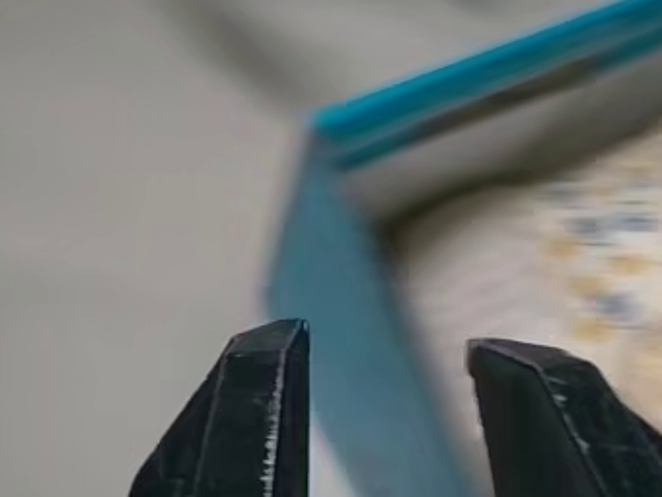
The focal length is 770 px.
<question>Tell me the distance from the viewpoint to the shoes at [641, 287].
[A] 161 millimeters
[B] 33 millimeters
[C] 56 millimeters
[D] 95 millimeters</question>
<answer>A</answer>
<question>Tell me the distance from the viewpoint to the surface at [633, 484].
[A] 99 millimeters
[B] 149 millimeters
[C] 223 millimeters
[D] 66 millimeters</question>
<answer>D</answer>
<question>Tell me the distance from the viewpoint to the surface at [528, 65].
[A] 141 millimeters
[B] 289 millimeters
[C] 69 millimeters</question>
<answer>A</answer>
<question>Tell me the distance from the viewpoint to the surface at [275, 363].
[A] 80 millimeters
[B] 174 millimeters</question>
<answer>A</answer>
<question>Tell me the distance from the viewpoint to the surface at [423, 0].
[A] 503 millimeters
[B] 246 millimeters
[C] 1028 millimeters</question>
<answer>B</answer>
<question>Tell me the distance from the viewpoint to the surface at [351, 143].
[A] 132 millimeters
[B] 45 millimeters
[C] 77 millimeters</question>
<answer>A</answer>
